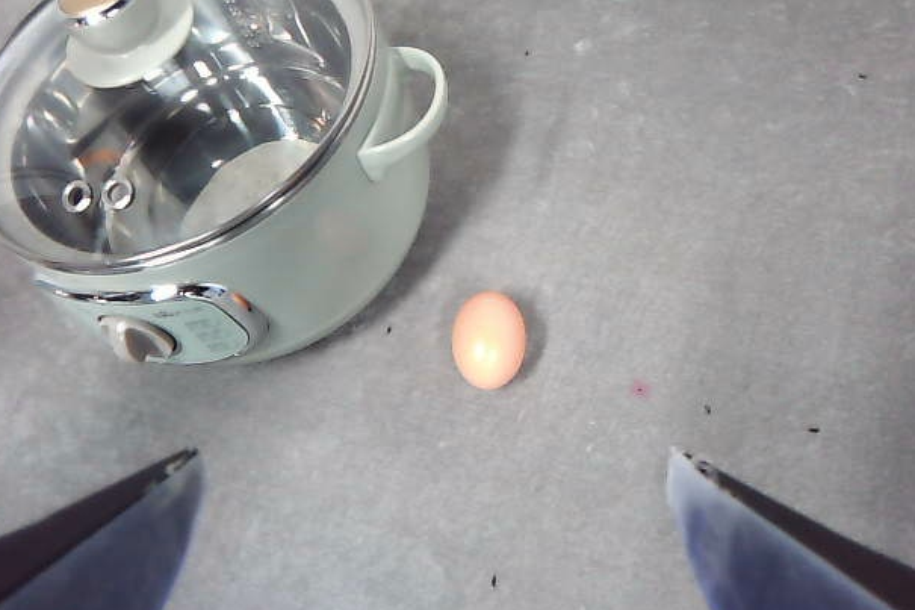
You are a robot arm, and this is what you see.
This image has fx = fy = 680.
Cutting a strip off one side of this photo to lose the egg at pixel <489, 341> but keep the lid, which side should I cut, left or right?
right

To bring the egg at pixel <489, 341> into the middle of the view after focusing on the lid, should I tell the operator to pan right or left?
right

If the pot at pixel <195, 149> slid sideways at a constant speed, which way, right or left, would get it out of the photo later?
right

